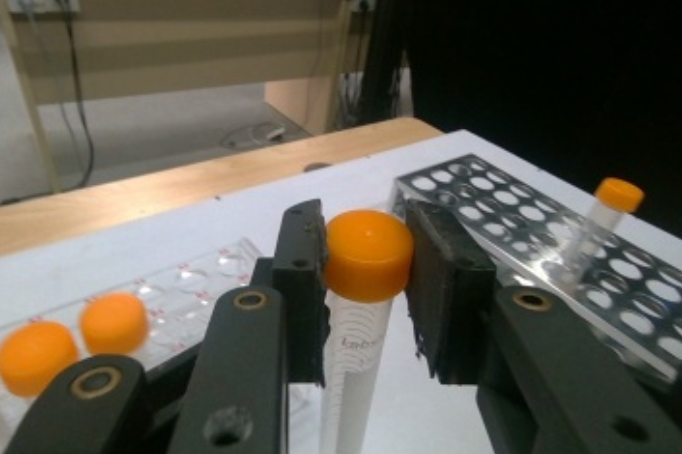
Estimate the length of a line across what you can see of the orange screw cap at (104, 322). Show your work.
True size ≈ 2.1 cm
Edges: (80, 322), (147, 322)
Apparent size = 147 - 80 = 67 px
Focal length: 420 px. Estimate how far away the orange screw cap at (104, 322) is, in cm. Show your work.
Distance from the camera = focal length · true size / apparent size = 420 · 2.1 / 67 = 13.2 cm
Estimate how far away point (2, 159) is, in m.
1.64
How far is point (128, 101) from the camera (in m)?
2.14
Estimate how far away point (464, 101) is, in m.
1.34
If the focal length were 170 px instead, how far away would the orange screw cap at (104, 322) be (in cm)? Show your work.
Distance from the camera = focal length · true size / apparent size = 170 · 2.1 / 67 = 5.3 cm
